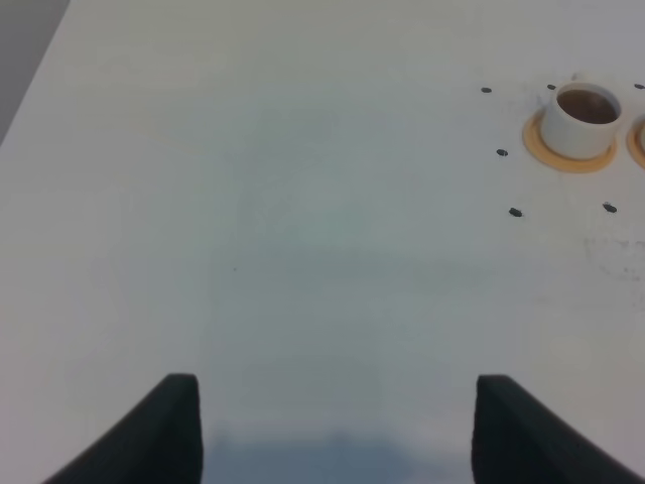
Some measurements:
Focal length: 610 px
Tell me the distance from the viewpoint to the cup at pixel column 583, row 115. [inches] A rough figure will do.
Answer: about 17 in
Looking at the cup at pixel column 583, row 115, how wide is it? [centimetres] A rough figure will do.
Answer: about 5 cm
